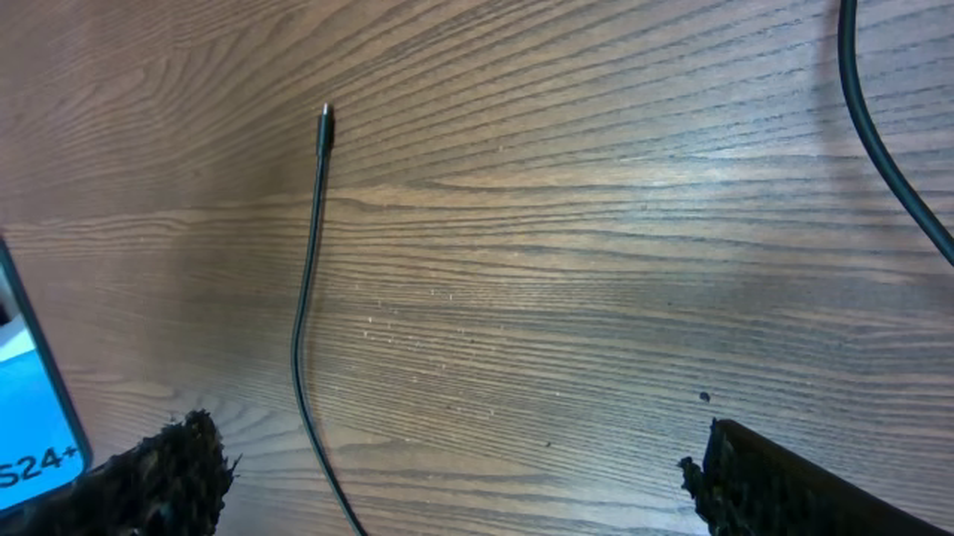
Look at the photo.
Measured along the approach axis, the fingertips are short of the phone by 6.7 cm.
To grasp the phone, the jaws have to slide left.
